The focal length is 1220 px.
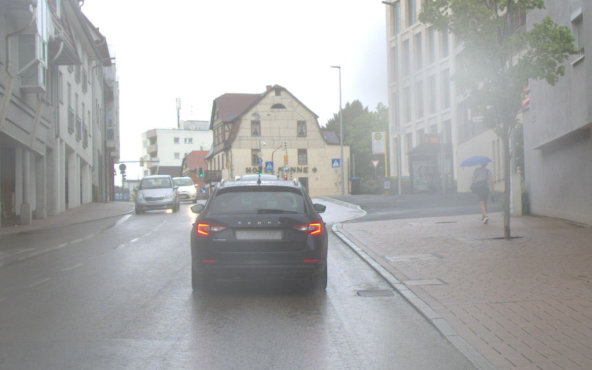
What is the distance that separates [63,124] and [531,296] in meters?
35.9

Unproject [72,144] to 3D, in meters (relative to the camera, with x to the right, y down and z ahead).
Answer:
(-9.53, -1.70, 51.90)

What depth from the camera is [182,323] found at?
12596mm

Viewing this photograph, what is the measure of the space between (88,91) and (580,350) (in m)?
49.5

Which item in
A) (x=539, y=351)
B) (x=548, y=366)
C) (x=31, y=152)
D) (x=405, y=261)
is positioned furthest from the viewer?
(x=31, y=152)

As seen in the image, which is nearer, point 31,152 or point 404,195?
point 31,152

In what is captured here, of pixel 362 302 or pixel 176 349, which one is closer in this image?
pixel 176 349

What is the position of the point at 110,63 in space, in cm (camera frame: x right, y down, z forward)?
(-994, -645, 6549)

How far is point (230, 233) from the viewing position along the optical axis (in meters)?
14.9

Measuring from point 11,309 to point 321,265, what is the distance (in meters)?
3.79

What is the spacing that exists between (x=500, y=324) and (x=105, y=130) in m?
56.1

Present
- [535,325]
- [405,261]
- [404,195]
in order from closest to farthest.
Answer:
[535,325]
[405,261]
[404,195]

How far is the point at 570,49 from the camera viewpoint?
24259mm

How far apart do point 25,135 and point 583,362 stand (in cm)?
3252

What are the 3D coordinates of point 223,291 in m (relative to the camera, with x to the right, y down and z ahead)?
(-0.88, 1.28, 14.79)

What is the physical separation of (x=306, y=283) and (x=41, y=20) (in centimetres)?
2617

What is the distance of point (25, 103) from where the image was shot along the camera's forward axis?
3933 cm

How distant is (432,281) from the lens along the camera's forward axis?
55.7 ft

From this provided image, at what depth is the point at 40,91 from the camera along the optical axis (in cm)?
4100

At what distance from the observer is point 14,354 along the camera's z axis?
1056 centimetres

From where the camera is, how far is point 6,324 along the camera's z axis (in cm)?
1304

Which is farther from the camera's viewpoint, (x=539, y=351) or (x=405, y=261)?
(x=405, y=261)

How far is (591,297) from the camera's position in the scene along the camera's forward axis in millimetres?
14102
